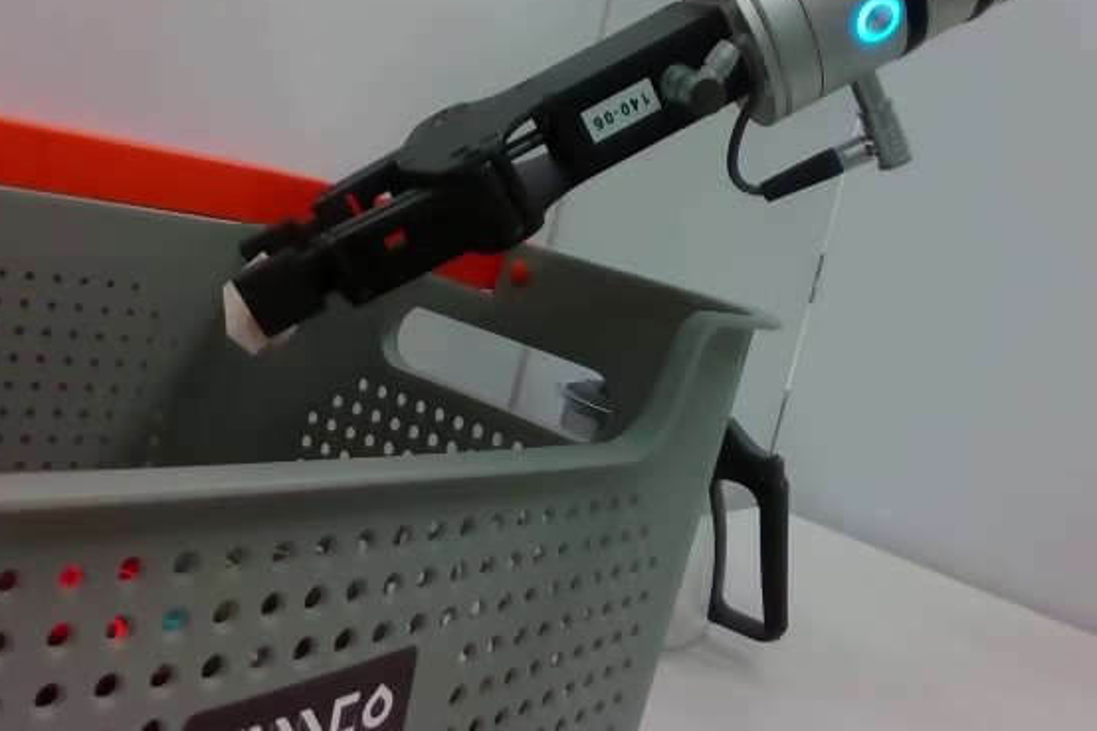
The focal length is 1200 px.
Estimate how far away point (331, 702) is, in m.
0.244
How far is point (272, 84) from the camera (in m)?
0.507
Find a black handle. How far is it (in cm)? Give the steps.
Pixel: (745, 464)
Opposite edges: (749, 438), (749, 636)
Apparent size = 636 - 438 = 198 px
True size: about 10.0 cm
Distance from the camera = focal length * true size / apparent size = 1200 * 10.0 / 198 = 60.6 cm
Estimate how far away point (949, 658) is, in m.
0.721
